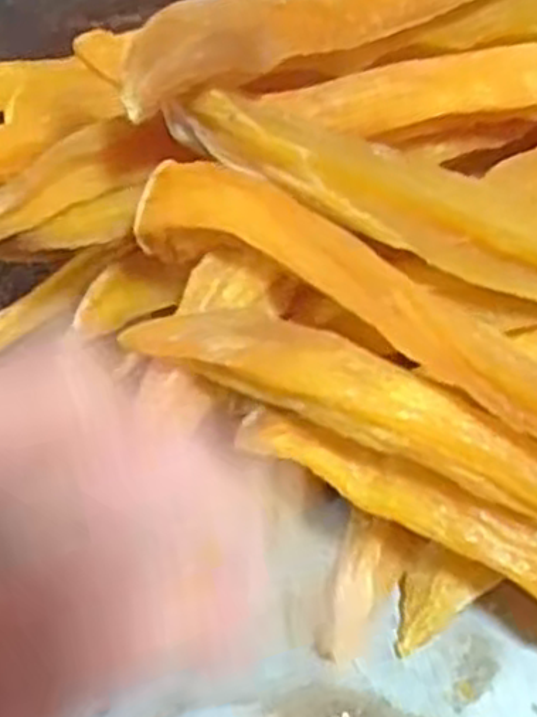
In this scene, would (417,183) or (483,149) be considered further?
(483,149)

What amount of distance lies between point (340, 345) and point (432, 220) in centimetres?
3.5

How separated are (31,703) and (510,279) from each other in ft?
0.47

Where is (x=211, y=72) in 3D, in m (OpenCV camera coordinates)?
(-0.012, -0.060, 0.205)

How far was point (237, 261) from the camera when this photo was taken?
0.22m

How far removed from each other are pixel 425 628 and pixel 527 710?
28mm

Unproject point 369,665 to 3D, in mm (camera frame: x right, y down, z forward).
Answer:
(23, 69, 236)

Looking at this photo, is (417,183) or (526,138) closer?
(417,183)

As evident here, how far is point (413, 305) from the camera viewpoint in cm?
20.2

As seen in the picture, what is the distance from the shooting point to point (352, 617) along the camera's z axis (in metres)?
0.24

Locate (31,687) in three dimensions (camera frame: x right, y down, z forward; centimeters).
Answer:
(-2.7, 3.7, 11.9)

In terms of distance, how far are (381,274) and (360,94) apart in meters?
0.05

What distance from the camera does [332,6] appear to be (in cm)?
21.7

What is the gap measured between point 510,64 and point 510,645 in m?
0.13

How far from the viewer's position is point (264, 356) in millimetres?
206

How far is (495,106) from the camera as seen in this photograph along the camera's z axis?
0.717ft

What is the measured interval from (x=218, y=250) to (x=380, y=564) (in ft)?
0.27

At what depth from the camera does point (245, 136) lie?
21.3cm

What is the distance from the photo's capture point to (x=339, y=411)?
20.7 centimetres

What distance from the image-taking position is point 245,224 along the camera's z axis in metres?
0.21

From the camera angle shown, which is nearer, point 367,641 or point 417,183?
point 417,183
